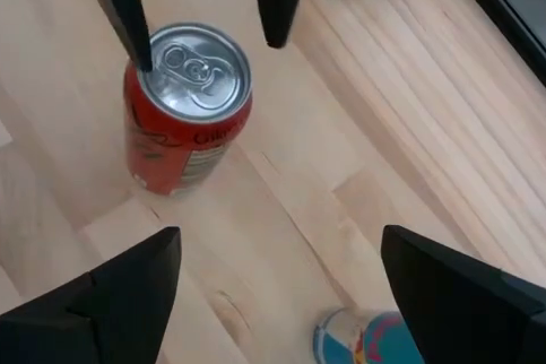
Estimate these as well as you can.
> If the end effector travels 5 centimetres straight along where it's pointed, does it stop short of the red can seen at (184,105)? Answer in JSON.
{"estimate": true}
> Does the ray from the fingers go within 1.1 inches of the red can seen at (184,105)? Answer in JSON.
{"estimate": false}
